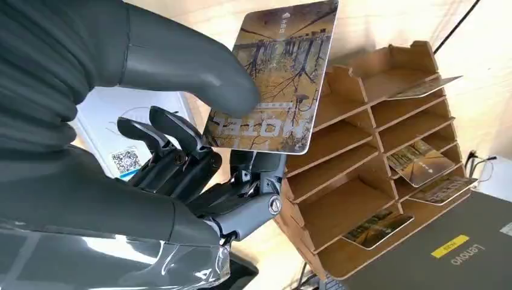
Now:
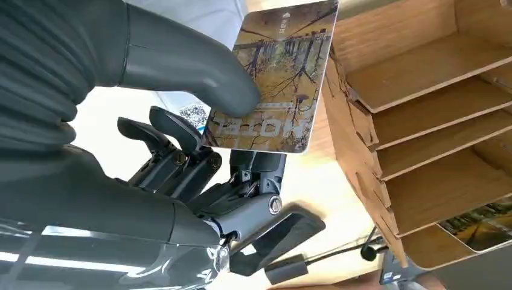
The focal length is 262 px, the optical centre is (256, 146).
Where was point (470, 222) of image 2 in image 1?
[363, 230]
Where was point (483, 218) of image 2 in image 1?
[371, 225]
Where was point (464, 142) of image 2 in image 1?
[347, 167]
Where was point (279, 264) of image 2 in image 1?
out of view
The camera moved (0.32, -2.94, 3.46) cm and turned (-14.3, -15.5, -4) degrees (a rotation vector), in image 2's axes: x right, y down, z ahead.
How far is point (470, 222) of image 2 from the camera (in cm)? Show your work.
In image 1: (363, 230)
Lens distortion: small
Without the rotation = (363, 230) rotated by (14.3, 15.5, 4) degrees = (444, 180)
Disparity in y = 180 - 222 = -42 px
Pixels from centre = 180 - 146 = 34 px
Depth = (focal length * move down - pixels from centre * move ahead) / disparity = (262 * (-2.94) - 34 * 3.46) / (-42) = (-770.28 - 117.64) / (-42) = -887.92 / (-42) = 21.1 cm
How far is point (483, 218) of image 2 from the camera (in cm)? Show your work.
In image 1: (371, 225)
Lens distortion: small
Without the rotation = (371, 225) rotated by (14.3, 15.5, 4) degrees = (456, 176)
Disparity in y = 176 - 218 = -42 px
Pixels from centre = 176 - 146 = 30 px
Depth = (focal length * move down - pixels from centre * move ahead) / disparity = (262 * (-2.94) - 30 * 3.46) / (-42) = (-770.28 - 103.8) / (-42) = -874.08 / (-42) = 20.8 cm
